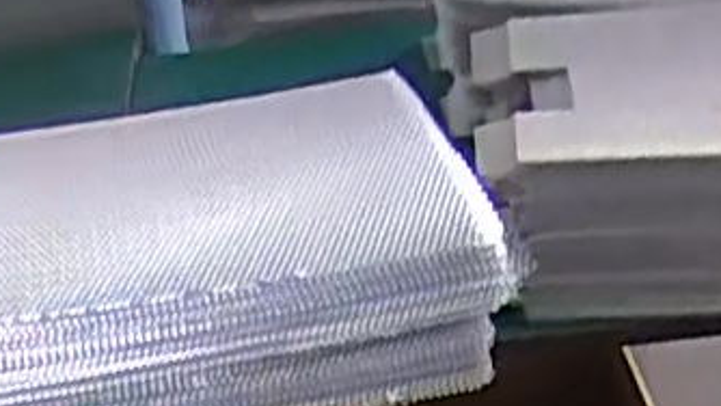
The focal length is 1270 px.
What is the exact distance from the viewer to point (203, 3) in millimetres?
1380

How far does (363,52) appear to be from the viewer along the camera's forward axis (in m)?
1.230

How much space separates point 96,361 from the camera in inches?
28.25

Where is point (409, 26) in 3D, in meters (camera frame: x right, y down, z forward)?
(0.045, -0.167, 1.232)

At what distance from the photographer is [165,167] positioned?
84.9 cm

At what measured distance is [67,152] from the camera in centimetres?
86.5

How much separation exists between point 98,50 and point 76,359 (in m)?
0.771

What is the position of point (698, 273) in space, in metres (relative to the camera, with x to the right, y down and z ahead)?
(0.206, 0.044, 0.792)

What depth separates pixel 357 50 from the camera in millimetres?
1236

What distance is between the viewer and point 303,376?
2.498 ft

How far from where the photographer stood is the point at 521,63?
3.004ft

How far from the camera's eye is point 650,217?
2.600 feet

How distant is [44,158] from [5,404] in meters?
0.201

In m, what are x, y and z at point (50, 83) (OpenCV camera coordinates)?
(-0.354, -0.137, 1.435)
